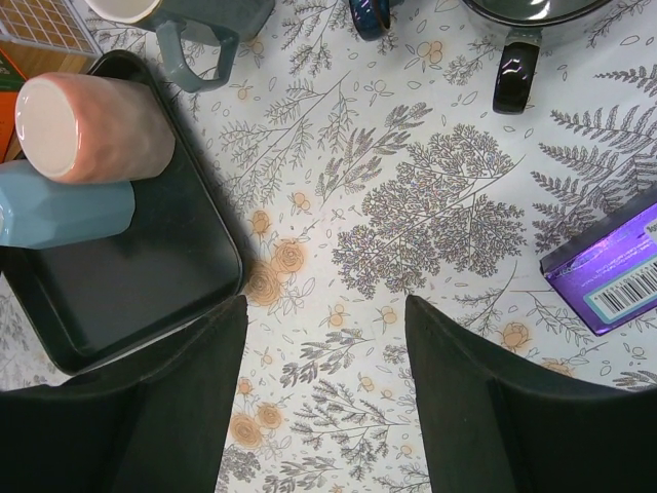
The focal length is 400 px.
Which horizontal direction does the dark grey-green mug located at (213, 23) take toward the tray located at (97, 298) in this image, right or left?
A) left B) right
A
To get to the tray located at (97, 298), what vertical direction in the photo does the handle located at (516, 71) need to move in?
A) up B) down
B
Which way along the image's horizontal axis does the pink ceramic mug located at (87, 128) need to go to meet the handle? Select left or right.
A) left B) right
B
If someone slid the dark grey-green mug located at (213, 23) over to the tray located at (97, 298), would it travel up or down in the frame?
A) down B) up
A
Which way does the handle need to move relative to the camera to reach the tray located at (97, 298), farther or closer?
A) farther B) closer
A
With the tray located at (97, 298) as the destination, does the pink ceramic mug located at (87, 128) travel closer to the camera or farther from the camera?
A) closer B) farther
B
